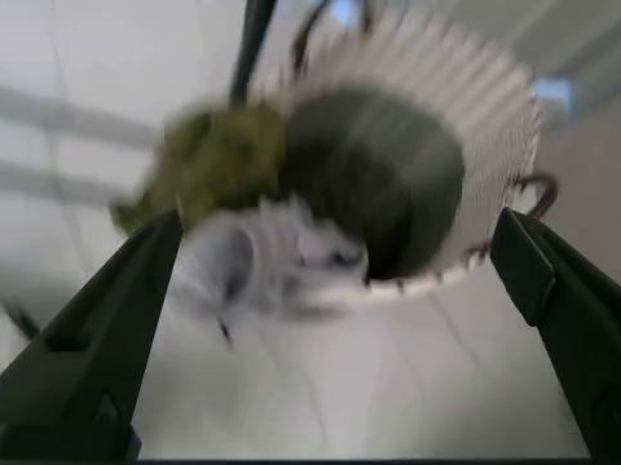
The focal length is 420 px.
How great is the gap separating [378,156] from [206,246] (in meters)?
0.590

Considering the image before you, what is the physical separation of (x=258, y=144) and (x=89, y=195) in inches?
21.73

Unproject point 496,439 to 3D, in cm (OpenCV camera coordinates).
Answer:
(41.2, 46.1, 92.1)

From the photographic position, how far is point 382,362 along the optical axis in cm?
88.7

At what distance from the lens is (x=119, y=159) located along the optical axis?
830 mm

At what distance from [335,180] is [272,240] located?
62.4 centimetres

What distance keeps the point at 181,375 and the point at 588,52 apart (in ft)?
4.373

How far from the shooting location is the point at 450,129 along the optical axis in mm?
734

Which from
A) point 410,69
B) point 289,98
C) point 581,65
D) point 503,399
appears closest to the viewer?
point 289,98

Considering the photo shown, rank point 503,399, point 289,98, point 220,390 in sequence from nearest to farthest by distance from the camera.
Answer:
point 289,98 → point 220,390 → point 503,399

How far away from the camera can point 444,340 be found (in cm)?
95.3

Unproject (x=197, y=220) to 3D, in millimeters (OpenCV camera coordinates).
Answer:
(-109, -12, 400)

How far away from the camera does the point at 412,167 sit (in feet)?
2.714

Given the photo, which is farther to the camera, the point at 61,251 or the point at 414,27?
the point at 61,251

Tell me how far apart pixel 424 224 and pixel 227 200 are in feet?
1.500

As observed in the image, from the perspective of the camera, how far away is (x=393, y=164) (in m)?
0.845

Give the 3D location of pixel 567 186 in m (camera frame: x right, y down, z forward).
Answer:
(0.682, -0.122, 1.107)

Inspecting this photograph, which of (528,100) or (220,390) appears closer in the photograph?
(528,100)

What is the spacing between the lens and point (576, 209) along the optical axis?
3.519ft

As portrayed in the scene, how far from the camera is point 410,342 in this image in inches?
36.34

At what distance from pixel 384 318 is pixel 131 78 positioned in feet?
2.490

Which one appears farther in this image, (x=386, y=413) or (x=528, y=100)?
(x=386, y=413)

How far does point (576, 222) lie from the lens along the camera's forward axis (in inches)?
41.94
